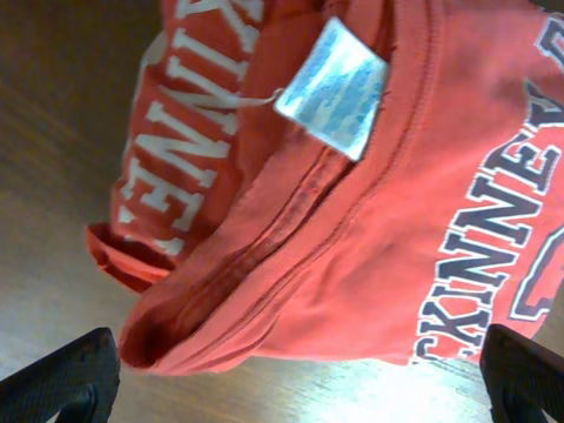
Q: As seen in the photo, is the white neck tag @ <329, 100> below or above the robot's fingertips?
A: above
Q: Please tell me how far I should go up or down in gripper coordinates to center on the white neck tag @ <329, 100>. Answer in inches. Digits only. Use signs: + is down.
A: -2.0
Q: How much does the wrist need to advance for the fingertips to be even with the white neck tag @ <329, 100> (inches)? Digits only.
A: 2.3
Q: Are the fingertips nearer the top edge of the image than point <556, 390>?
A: yes
